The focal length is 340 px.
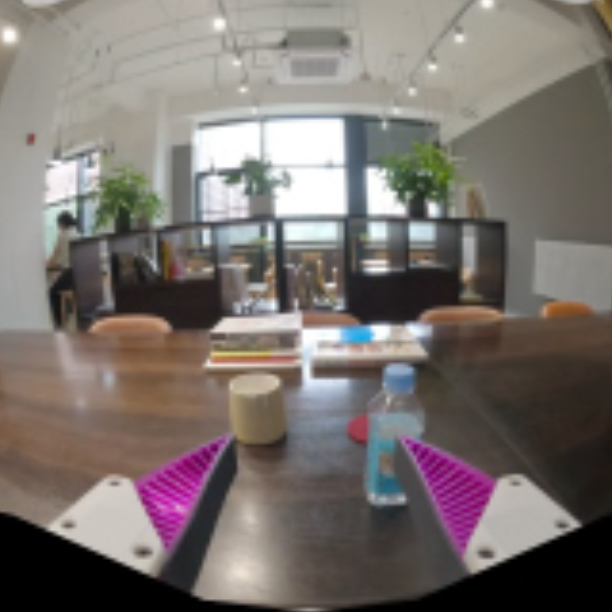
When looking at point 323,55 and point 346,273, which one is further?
point 323,55

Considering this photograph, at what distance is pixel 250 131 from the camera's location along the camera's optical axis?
242.81 inches

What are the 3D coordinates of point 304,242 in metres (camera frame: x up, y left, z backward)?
(1.219, 0.039, -6.386)

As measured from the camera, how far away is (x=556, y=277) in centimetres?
324.2

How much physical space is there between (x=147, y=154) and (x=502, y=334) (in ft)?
21.097

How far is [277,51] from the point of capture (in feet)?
9.527

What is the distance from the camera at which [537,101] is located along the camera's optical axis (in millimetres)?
3049

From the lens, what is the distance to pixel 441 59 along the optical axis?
3920 millimetres

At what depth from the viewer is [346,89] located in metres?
5.467

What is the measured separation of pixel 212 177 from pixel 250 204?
493.1 centimetres

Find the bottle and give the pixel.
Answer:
(392,434)

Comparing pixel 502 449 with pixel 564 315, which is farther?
pixel 564 315

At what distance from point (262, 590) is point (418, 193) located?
87.80 inches

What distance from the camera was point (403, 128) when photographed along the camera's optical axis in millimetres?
6182

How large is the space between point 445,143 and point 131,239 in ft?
22.041

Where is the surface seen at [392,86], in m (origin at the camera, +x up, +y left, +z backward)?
(4.383, -1.692, -5.436)

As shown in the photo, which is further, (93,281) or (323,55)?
(323,55)

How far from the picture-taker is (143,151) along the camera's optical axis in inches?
209.81
